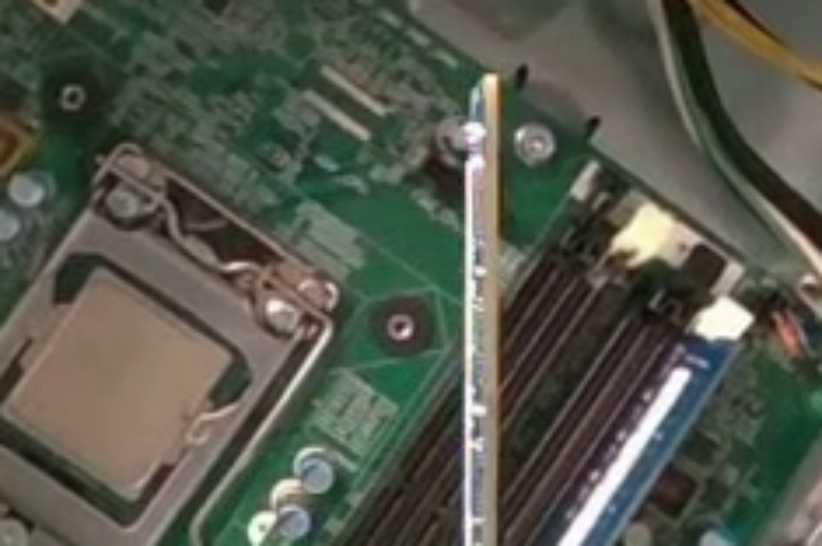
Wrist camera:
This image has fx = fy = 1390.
Is the CPU socket at pixel 166,341's width under 96 mm? Reply YES or NO.
YES
distance camera the CPU socket at pixel 166,341
Report lengths in mm.
255 mm
